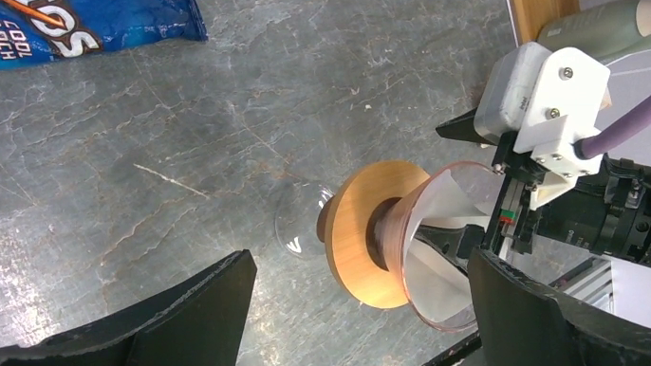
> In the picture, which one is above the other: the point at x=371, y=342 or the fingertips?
The fingertips appear above the point at x=371, y=342 in the picture.
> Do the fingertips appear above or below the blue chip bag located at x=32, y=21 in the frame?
In the frame, the fingertips are below the blue chip bag located at x=32, y=21.
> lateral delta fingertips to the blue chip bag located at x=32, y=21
I need to move sideways to line up with the blue chip bag located at x=32, y=21, and the move is 9.0 inches to the left.
